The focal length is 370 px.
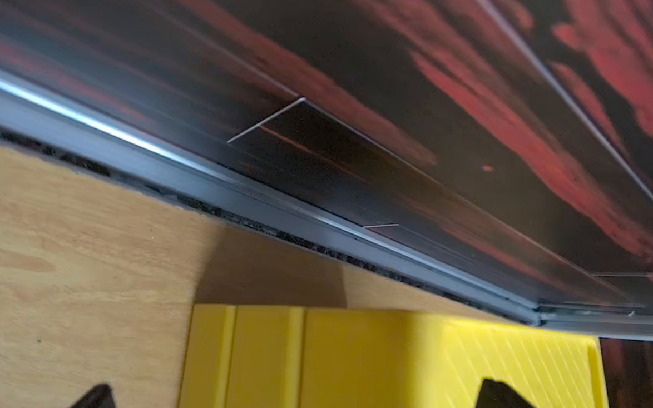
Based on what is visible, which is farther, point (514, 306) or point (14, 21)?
point (514, 306)

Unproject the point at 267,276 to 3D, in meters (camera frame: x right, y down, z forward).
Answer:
(-0.058, 0.065, 0.360)

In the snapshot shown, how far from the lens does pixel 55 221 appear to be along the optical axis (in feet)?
0.820

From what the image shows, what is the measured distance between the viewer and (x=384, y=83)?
0.602 ft

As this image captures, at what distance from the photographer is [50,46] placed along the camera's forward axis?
19.8 centimetres

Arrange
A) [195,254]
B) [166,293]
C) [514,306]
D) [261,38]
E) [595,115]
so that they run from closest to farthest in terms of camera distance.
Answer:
[261,38]
[595,115]
[166,293]
[195,254]
[514,306]

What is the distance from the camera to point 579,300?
672mm

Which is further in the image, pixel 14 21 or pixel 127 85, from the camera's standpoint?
pixel 127 85

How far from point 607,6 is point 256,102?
163 millimetres

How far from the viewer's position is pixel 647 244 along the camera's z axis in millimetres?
363

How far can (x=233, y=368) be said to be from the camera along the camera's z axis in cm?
23.7

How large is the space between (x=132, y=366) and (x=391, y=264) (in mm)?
319

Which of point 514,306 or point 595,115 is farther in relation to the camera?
point 514,306

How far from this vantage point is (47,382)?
0.234 meters

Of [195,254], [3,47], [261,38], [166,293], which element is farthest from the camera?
[195,254]

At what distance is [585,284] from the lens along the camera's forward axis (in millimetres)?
557

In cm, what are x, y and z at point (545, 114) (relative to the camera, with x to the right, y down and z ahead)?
(10.5, -4.1, 19.1)

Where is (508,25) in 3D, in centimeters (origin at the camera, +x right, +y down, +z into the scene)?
(6.4, -6.0, 13.8)

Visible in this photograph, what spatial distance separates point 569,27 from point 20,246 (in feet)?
1.041

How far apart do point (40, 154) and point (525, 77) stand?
0.302 meters

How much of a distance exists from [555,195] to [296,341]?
214 mm

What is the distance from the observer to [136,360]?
27.3 cm

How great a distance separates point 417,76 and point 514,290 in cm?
60.8
